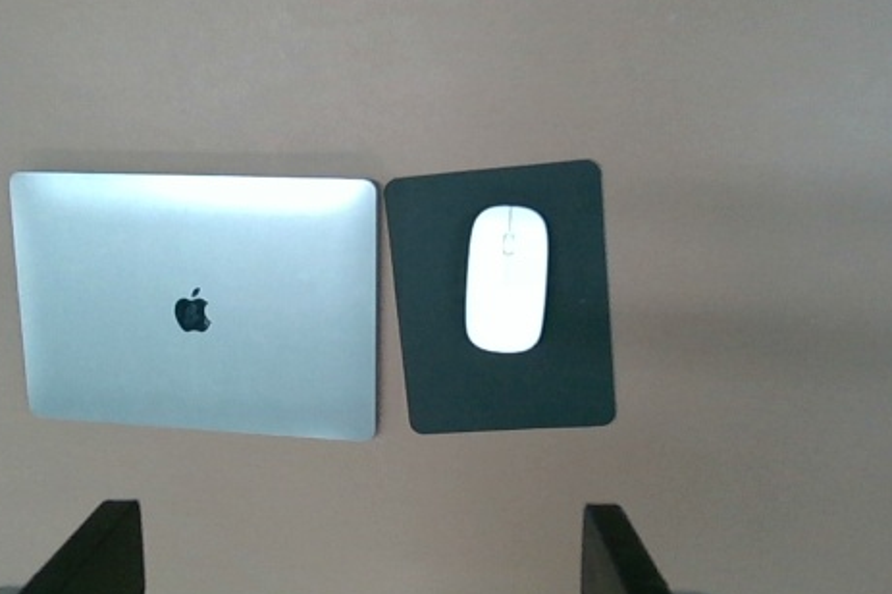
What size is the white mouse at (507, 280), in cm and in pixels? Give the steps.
Physical span ≈ 11.1 cm
Edges: (507, 207), (507, 351)
Span in the image = 351 - 207 = 144 px
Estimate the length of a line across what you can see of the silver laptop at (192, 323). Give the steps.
Physical span ≈ 21.0 cm
Edges: (190, 427), (195, 177)
Span in the image = sqrt((195 - 190)^2 + (427 - 177)^2) = 250 px
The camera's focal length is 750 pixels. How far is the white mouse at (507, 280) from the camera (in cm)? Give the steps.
Depth = focal length * physical span / span in the image = 750 * 11.1 / 144 = 57.8 cm
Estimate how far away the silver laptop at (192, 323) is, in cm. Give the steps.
Depth = focal length * physical span / span in the image = 750 * 21.0 / 250 = 63.0 cm
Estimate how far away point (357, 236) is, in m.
0.574
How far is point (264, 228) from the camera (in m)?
0.585
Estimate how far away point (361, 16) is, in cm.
55.6
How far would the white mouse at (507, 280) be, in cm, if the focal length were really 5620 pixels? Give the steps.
Depth = focal length * physical span / span in the image = 5620 * 11.1 / 144 = 433.2 cm
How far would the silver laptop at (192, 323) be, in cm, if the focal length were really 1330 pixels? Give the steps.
Depth = focal length * physical span / span in the image = 1330 * 21.0 / 250 = 111.7 cm
